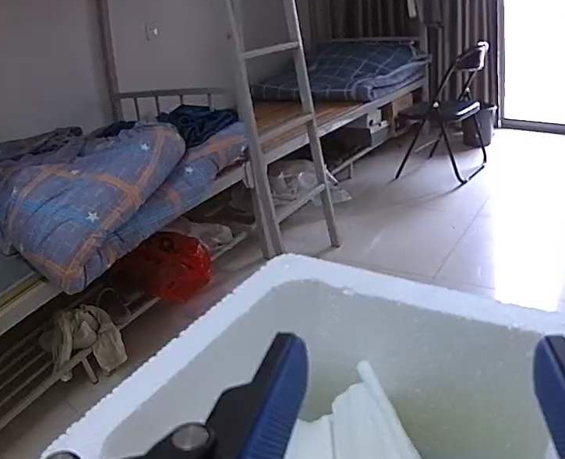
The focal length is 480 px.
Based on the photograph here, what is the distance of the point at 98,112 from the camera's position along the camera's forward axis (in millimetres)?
2366

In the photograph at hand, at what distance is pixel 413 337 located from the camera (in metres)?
0.213

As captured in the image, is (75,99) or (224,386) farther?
(75,99)

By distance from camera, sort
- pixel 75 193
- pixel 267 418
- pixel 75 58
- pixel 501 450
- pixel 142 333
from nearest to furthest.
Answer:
1. pixel 267 418
2. pixel 501 450
3. pixel 75 193
4. pixel 142 333
5. pixel 75 58

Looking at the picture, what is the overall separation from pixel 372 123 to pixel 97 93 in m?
1.682

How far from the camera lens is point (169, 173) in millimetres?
1540

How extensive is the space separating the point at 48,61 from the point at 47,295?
1333 millimetres

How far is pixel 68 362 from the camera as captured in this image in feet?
4.890

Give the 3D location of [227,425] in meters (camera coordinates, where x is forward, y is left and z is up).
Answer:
(0.087, 0.012, -0.037)

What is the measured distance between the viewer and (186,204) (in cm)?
160.1

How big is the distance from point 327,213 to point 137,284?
2.830 feet

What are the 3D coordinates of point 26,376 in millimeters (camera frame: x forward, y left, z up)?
(1469, 943, -497)

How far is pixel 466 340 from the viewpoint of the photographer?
195 mm

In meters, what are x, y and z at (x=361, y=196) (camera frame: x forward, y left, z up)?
(2.551, -0.427, 0.176)

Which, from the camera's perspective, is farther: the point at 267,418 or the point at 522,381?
the point at 522,381

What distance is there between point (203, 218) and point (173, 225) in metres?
0.263

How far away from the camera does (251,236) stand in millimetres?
2287

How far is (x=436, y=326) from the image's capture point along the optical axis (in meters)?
0.203

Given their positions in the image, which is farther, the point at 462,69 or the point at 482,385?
the point at 462,69

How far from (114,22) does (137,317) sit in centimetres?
152.6

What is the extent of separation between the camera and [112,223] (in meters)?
1.280

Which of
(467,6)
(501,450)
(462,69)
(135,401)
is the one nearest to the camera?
(135,401)

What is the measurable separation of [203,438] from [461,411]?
0.572ft
